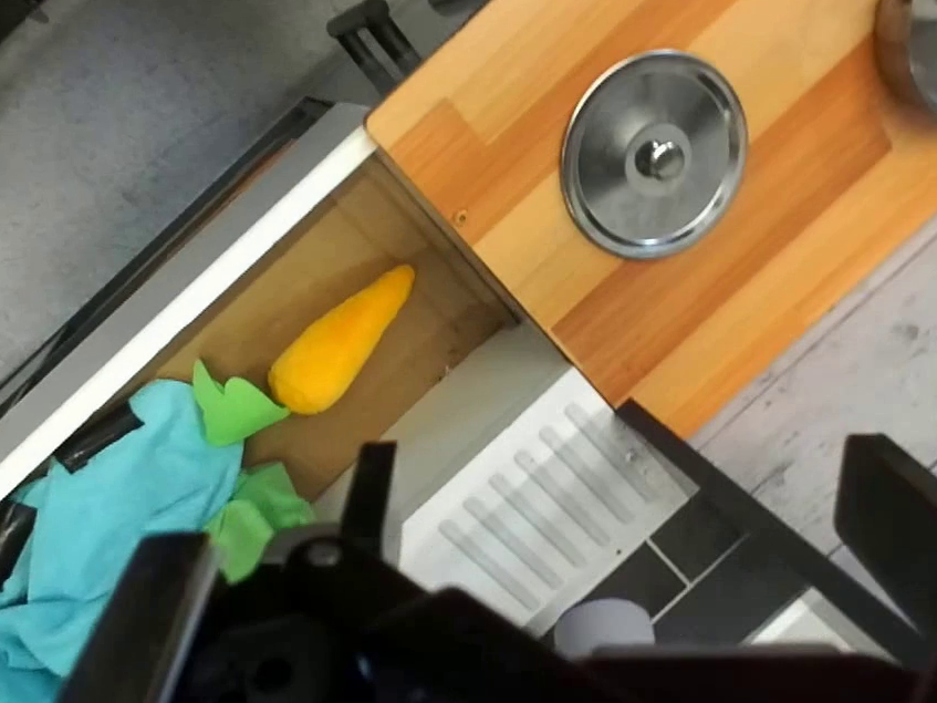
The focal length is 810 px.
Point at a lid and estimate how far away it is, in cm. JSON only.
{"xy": [655, 137], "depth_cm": 39.8}
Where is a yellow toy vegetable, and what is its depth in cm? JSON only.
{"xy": [315, 368], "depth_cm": 44.5}
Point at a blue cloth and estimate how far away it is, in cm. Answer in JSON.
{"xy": [154, 484], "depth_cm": 43.8}
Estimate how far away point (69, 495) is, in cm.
43.7
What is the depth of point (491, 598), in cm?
45.6
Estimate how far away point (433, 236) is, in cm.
45.7
